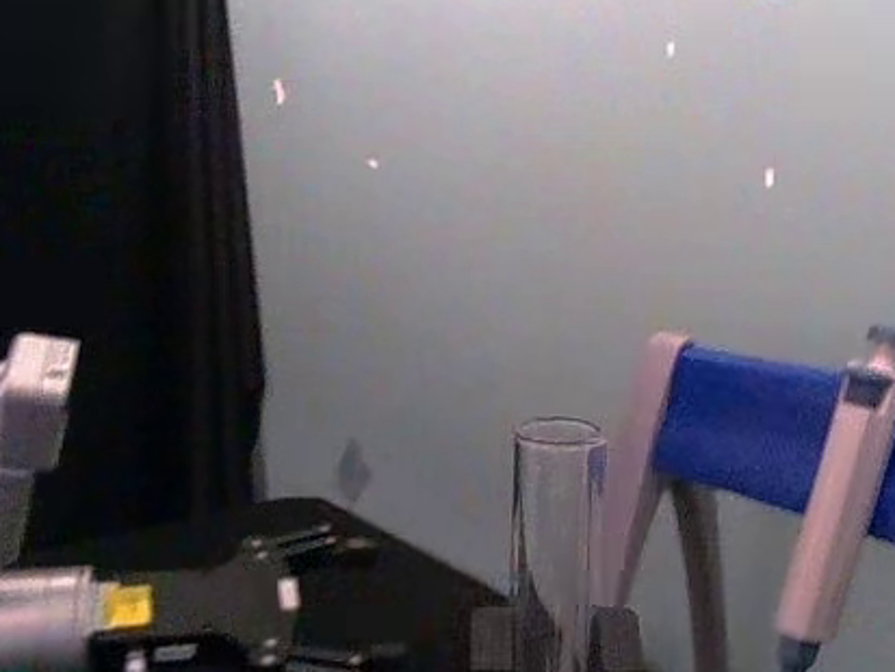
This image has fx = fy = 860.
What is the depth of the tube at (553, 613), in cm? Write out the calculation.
Actual size ~ 1.2 cm
Opposite edges: (514, 612), (587, 614)
Apparent size = sqrt((587 - 514)**2 + (614 - 612)**2) = 73 px
Distance from the camera = focal length * actual size / apparent size = 860 * 1.2 / 73 = 14.1 cm
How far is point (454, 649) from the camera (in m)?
0.654
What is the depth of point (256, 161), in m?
0.999
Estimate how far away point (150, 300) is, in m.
1.001
